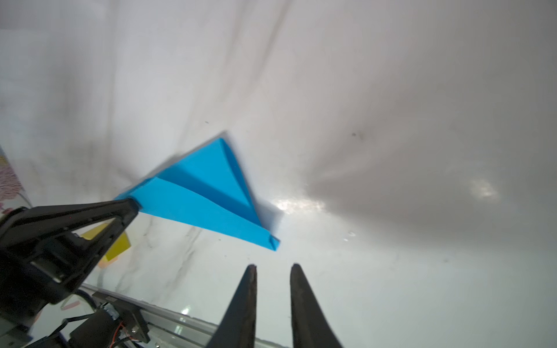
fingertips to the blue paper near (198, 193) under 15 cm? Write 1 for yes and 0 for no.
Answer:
1
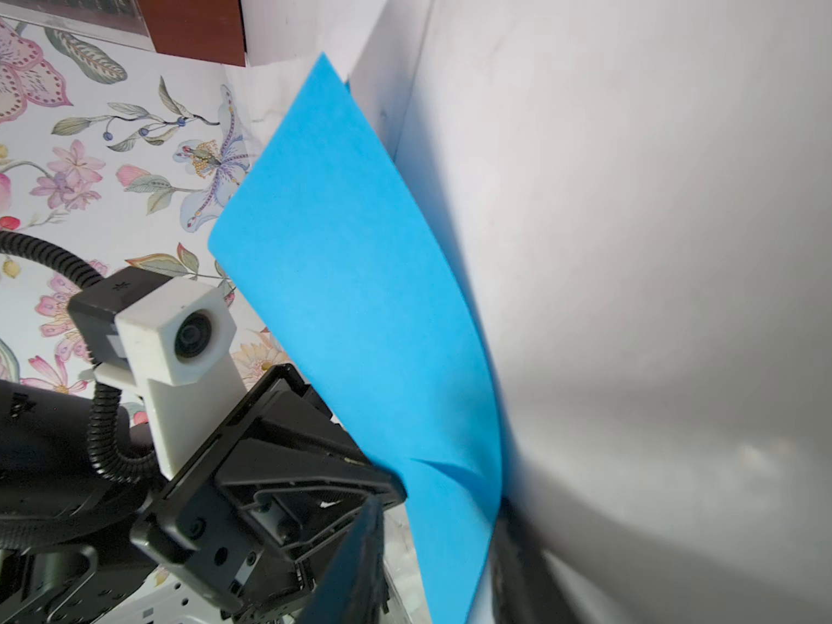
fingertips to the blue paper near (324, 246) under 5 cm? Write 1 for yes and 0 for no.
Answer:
0
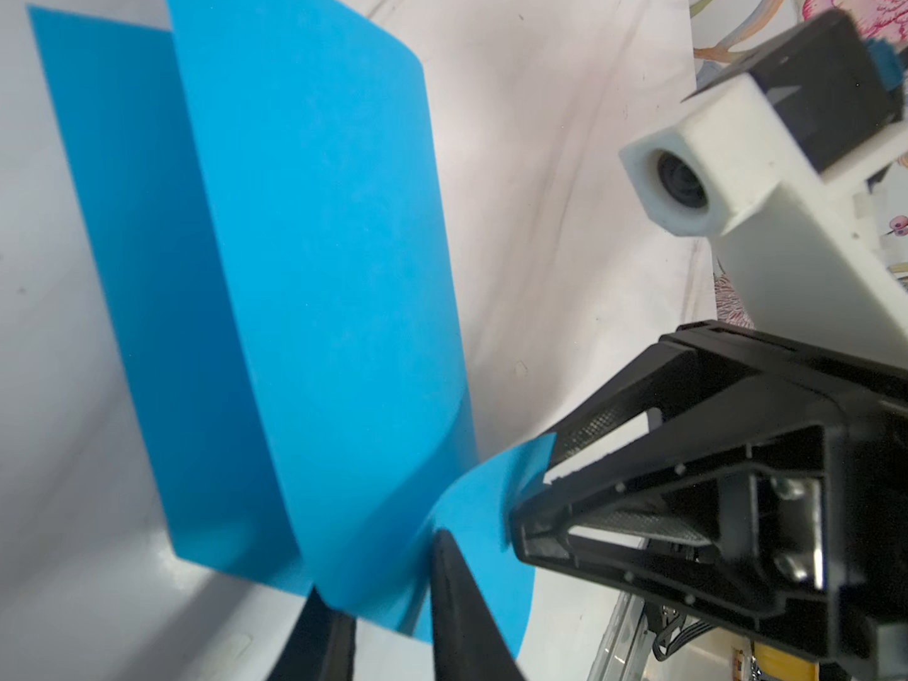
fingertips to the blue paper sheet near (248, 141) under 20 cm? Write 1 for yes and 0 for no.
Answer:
1
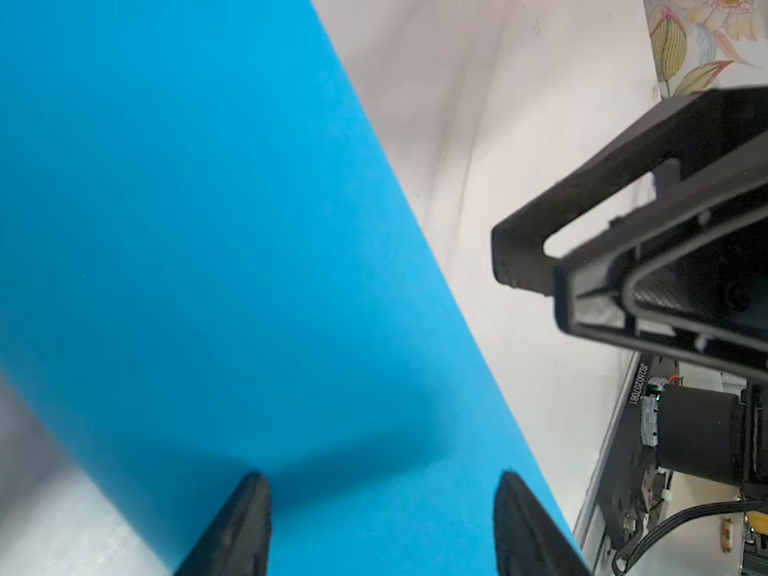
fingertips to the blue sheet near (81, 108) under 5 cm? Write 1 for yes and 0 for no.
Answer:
0
